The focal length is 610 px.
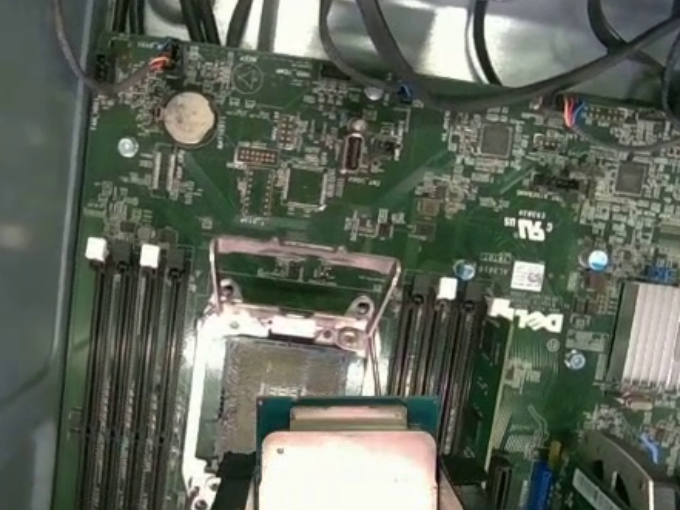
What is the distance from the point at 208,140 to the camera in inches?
9.59

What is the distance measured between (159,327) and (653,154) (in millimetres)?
217

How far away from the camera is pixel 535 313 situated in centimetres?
26.3

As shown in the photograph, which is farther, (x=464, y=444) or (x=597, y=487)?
(x=464, y=444)

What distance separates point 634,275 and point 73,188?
0.772 ft

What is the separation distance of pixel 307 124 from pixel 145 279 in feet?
0.300

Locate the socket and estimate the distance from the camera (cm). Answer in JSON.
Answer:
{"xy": [261, 367], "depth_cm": 25.3}

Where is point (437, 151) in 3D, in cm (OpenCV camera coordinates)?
(4.0, -4.2, 25.2)

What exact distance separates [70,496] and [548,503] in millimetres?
203

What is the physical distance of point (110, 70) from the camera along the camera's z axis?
9.24 inches

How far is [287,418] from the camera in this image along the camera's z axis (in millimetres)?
147

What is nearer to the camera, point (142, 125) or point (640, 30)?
point (142, 125)

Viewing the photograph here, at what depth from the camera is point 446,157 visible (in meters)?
0.252

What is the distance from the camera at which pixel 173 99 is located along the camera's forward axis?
235 mm

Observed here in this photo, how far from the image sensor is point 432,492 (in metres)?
0.145

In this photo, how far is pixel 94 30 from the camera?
23.7 centimetres

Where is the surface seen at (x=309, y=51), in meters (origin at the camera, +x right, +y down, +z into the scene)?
(-0.013, -0.086, 0.256)

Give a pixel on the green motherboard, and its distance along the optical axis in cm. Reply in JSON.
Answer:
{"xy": [286, 161], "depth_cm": 24.8}

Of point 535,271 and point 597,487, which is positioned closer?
point 597,487
